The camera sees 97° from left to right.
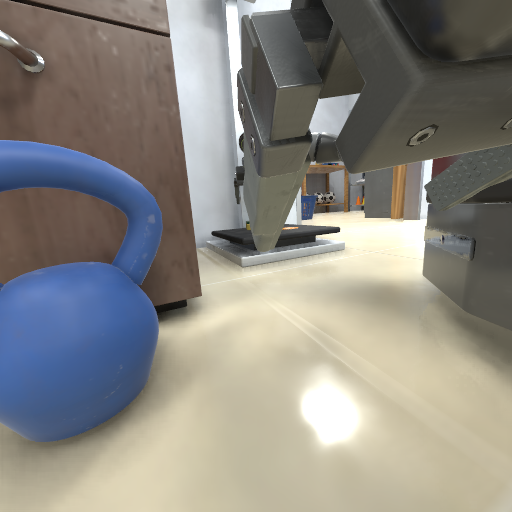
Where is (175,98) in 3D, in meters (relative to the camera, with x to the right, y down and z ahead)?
(-0.102, -0.199, 0.283)

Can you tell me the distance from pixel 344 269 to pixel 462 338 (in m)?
0.296

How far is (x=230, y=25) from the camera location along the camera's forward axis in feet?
2.841

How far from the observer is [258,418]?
169 millimetres

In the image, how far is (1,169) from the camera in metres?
0.144

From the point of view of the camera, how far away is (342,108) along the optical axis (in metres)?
4.334

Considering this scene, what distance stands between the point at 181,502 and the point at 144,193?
22.0 cm

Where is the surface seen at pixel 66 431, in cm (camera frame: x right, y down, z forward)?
(-13.3, 12.3, 15.7)

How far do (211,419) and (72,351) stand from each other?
10.9 cm

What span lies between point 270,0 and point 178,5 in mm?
419

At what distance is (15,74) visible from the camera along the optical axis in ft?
0.728

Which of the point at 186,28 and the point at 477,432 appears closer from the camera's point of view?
the point at 477,432

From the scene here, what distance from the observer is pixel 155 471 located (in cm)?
13.8

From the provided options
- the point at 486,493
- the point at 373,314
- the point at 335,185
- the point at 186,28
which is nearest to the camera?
the point at 486,493

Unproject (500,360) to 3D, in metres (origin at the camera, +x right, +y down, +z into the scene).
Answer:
(0.231, 0.099, 0.211)

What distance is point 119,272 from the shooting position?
195mm

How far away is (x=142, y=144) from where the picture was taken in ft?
0.904

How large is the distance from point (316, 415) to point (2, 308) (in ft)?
0.743

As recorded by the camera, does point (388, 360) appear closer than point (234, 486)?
No

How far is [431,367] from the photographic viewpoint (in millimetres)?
208

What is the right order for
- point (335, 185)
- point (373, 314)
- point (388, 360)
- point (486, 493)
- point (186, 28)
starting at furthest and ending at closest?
point (335, 185) → point (186, 28) → point (373, 314) → point (388, 360) → point (486, 493)

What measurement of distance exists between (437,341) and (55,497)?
339mm

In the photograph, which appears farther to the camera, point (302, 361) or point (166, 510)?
point (302, 361)
